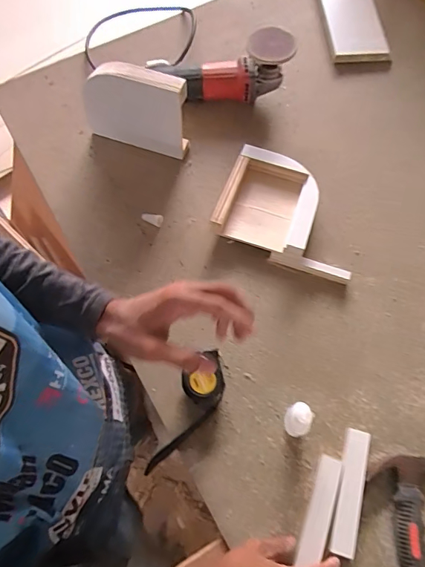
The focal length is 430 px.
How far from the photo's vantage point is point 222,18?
916mm

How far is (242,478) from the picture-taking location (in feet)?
1.857

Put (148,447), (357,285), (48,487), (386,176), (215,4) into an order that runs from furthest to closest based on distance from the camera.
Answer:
(148,447) → (215,4) → (386,176) → (357,285) → (48,487)

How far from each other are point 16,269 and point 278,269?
0.389m

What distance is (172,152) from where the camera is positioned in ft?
2.464

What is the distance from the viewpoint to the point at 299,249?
66.0 cm

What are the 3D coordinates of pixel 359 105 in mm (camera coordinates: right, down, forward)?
(278, -339, 818)

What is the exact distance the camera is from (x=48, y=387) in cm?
39.1

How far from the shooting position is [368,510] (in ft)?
1.823

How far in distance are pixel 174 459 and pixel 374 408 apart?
2.712 ft

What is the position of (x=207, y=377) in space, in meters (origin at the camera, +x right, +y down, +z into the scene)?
(-0.006, 0.125, 0.573)

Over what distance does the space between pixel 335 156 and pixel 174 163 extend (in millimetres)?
289

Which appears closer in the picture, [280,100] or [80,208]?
[80,208]

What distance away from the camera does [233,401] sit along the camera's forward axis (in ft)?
1.984

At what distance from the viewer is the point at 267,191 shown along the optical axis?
0.728m

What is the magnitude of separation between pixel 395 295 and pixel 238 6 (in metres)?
0.702

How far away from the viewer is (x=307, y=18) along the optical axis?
0.880 meters

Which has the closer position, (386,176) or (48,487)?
(48,487)

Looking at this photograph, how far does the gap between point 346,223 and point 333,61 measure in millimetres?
362

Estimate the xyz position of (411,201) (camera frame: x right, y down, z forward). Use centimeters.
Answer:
(33.7, -13.9, 73.5)

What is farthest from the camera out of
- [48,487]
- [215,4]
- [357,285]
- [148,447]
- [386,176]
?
[148,447]

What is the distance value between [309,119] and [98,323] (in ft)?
1.940

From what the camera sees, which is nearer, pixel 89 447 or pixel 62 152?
pixel 89 447
